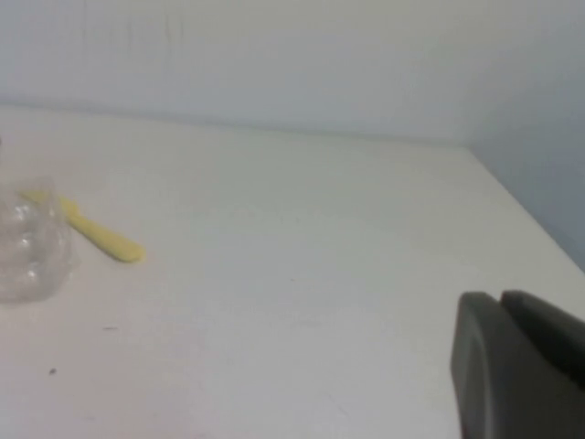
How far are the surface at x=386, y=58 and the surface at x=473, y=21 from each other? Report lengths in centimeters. about 11.1 cm
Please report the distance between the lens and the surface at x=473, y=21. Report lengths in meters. about 0.676 m
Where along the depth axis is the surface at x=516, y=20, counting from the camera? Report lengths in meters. about 0.676 m
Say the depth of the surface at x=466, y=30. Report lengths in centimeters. about 68.2 cm
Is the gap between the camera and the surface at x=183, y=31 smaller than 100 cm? yes
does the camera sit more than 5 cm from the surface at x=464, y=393 yes
